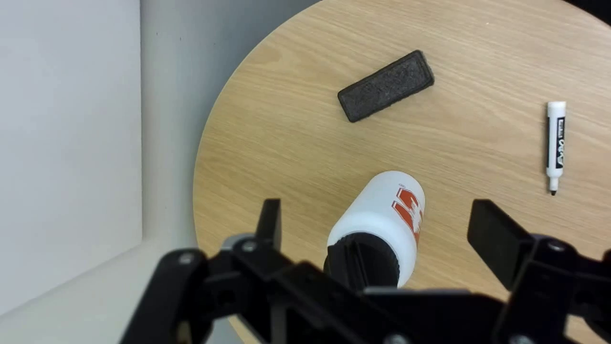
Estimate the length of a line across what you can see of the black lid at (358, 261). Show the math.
True size ≈ 6.7 cm
Edges: (324, 261), (397, 261)
Size in the image = 397 - 324 = 73 px
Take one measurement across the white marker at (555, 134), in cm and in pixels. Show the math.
True size ≈ 11.8 cm
Edges: (554, 195), (556, 101)
Size in the image = √((556 - 554)² + (195 - 101)²) = 94 px
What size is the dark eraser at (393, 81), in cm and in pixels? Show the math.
True size ≈ 12.3 cm
Edges: (342, 107), (428, 65)
Size in the image = √((428 - 342)² + (107 - 65)²) = 96 px
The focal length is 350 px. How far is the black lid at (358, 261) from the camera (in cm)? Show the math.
Depth = focal length × true size / size in the image = 350 × 6.7 / 73 = 32.1 cm
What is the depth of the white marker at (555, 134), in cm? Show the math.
Depth = focal length × true size / size in the image = 350 × 11.8 / 94 = 43.9 cm
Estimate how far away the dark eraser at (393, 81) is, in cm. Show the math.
Depth = focal length × true size / size in the image = 350 × 12.3 / 96 = 44.8 cm
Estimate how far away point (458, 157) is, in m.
0.483
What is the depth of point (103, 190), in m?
0.491
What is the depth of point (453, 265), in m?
0.518
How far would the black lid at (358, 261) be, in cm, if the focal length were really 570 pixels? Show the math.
Depth = focal length × true size / size in the image = 570 × 6.7 / 73 = 52.3 cm
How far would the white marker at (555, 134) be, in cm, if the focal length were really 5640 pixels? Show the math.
Depth = focal length × true size / size in the image = 5640 × 11.8 / 94 = 708.0 cm
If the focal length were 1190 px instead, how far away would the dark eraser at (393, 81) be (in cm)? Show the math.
Depth = focal length × true size / size in the image = 1190 × 12.3 / 96 = 152.5 cm
